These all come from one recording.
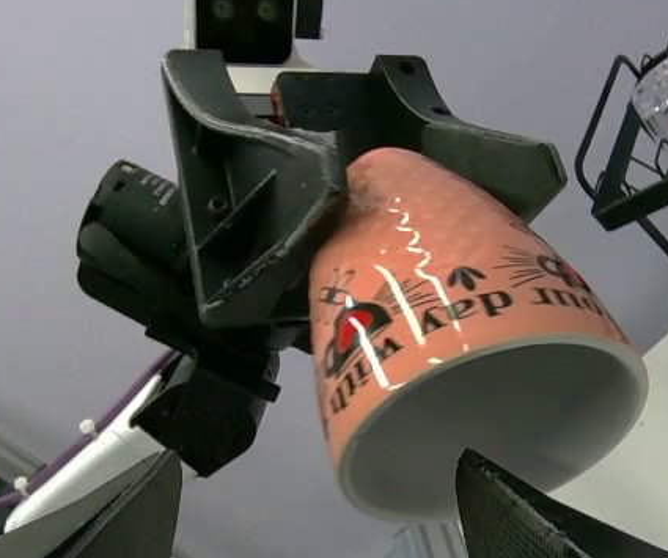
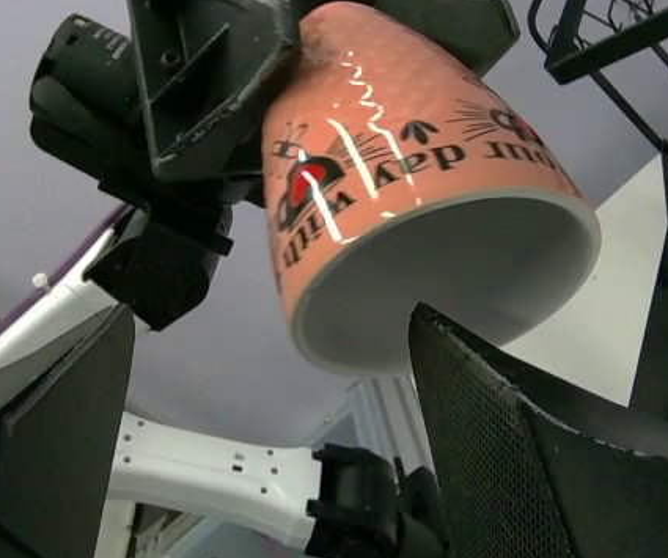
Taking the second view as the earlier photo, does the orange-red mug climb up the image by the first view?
No.

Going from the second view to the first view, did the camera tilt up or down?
Up.

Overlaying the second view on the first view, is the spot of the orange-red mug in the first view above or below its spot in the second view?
Below.

